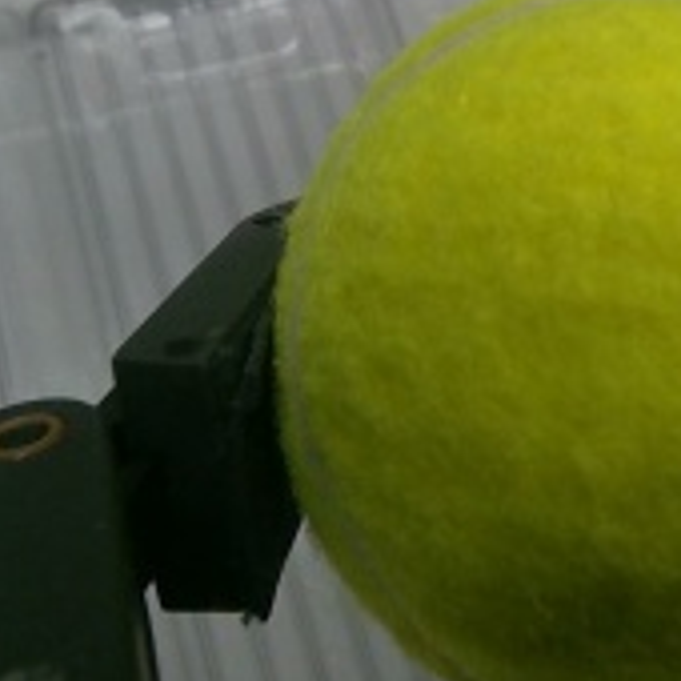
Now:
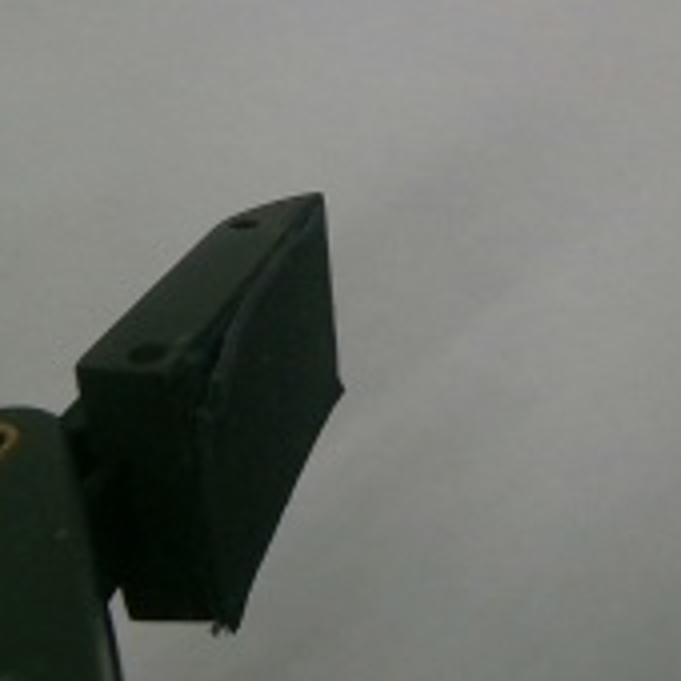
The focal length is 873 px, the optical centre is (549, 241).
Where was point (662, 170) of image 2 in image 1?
out of view
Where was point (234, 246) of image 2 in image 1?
on the gripper
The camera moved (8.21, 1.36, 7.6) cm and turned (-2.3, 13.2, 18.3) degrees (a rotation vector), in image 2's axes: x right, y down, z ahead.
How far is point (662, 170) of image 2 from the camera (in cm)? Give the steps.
In image 1: out of view, so can't triangulate
Depth ≈ 20.8 cm
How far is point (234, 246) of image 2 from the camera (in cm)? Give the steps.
In image 1: it moves with the camera, so can't triangulate
Depth ≈ 8.5 cm
